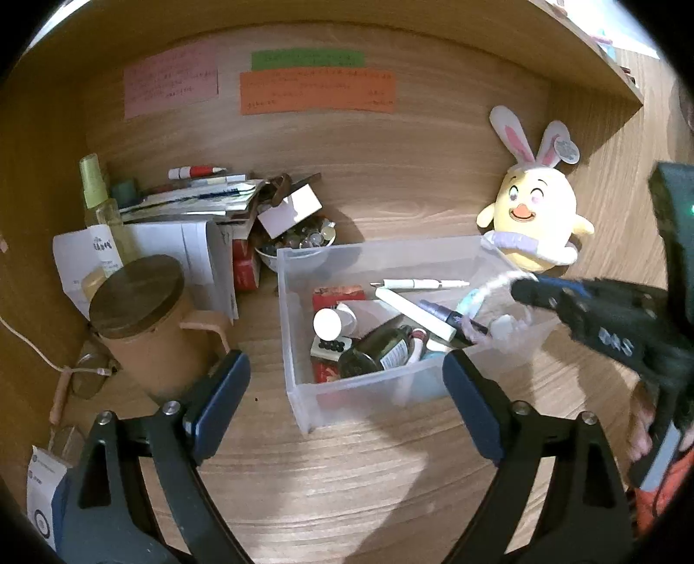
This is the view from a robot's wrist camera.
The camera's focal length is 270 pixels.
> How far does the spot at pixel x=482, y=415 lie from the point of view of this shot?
Roughly 7.3 cm from the viewpoint.
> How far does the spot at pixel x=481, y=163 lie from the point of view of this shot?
Roughly 38.6 cm from the viewpoint.
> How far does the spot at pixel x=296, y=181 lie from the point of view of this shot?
Roughly 35.2 cm from the viewpoint.
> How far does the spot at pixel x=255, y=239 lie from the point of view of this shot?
Roughly 31.3 cm from the viewpoint.
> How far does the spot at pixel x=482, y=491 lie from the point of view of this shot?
Roughly 14.1 cm from the viewpoint.
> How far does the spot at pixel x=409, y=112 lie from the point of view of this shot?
Roughly 32.1 cm from the viewpoint.
